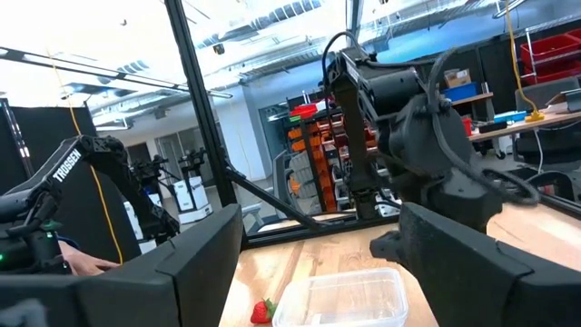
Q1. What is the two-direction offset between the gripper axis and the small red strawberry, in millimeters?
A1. left: 55, then down: 328

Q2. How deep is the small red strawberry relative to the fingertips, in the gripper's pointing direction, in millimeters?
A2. 257

